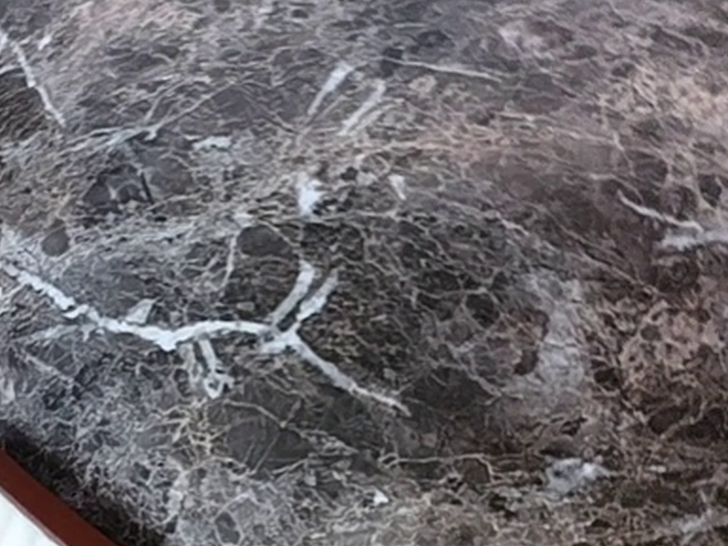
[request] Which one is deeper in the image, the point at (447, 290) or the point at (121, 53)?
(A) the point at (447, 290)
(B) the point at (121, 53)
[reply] B
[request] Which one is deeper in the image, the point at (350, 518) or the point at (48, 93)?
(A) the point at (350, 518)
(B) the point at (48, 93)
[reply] B
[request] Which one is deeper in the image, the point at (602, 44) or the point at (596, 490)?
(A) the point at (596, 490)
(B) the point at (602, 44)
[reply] B
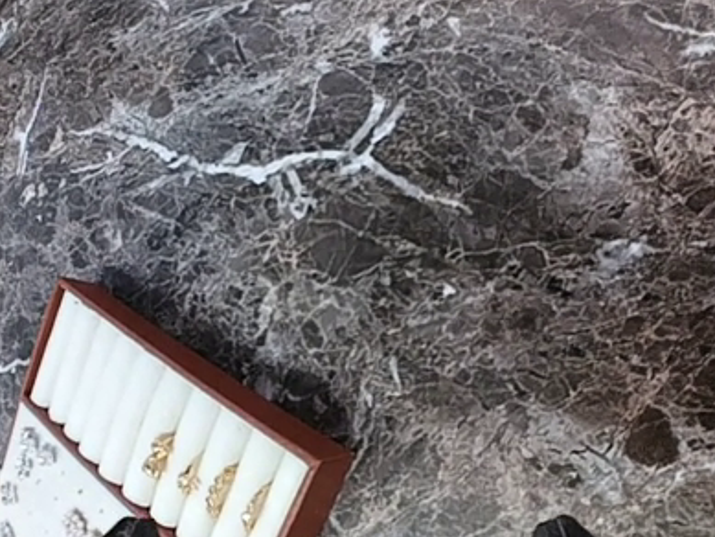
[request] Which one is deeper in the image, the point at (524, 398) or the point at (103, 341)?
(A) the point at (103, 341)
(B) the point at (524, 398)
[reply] A
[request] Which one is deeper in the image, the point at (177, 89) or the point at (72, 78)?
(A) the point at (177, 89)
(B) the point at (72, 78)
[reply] B
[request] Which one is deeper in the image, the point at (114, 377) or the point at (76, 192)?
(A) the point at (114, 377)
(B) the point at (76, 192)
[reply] B
